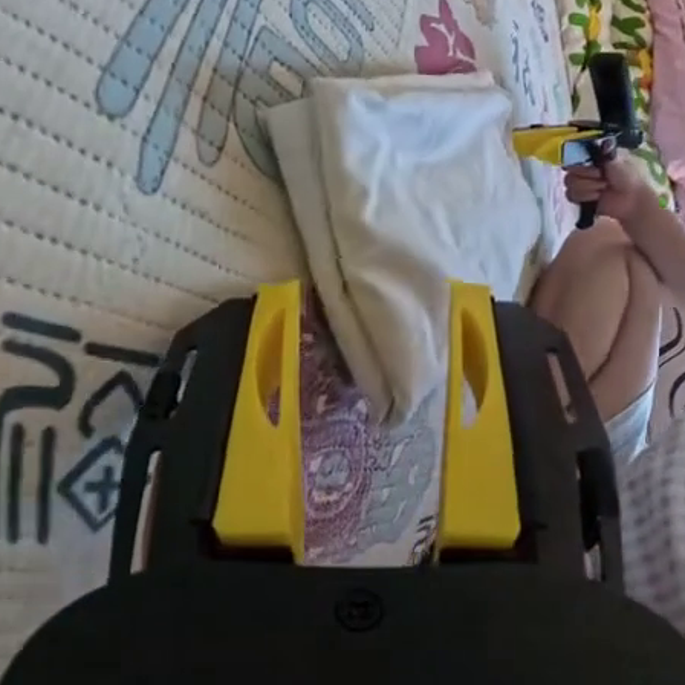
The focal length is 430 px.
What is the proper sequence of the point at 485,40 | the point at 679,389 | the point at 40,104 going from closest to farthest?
the point at 40,104
the point at 485,40
the point at 679,389

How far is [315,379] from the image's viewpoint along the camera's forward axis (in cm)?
21.2

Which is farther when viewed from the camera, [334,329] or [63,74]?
[334,329]

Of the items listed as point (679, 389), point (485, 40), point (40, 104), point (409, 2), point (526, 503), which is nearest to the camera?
point (526, 503)

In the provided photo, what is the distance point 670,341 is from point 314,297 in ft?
3.88

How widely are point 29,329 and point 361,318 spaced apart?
0.446ft

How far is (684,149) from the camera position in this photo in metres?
0.98

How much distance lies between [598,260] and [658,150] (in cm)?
95.3

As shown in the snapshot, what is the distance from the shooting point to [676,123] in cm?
97.2

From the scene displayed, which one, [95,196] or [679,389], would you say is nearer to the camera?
[95,196]

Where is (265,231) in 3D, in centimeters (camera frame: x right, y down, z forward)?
(-3.4, -4.7, 18.0)

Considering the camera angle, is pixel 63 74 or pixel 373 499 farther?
pixel 373 499

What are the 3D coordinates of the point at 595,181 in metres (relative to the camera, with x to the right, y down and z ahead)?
(0.312, -0.190, 0.444)

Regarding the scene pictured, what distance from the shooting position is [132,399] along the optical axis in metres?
0.14

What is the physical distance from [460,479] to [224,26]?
18.7 cm

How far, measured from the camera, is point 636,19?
95.6 cm

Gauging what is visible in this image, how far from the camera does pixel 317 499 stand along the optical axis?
9.00 inches

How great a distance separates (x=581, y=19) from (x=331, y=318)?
50.30 inches

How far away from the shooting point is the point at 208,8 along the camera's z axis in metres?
0.14

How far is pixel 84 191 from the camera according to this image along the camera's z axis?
11.8cm

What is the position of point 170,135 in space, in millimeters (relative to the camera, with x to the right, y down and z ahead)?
(-64, -73, 138)

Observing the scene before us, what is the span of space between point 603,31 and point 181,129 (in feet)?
4.70

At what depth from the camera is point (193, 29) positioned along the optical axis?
135 mm
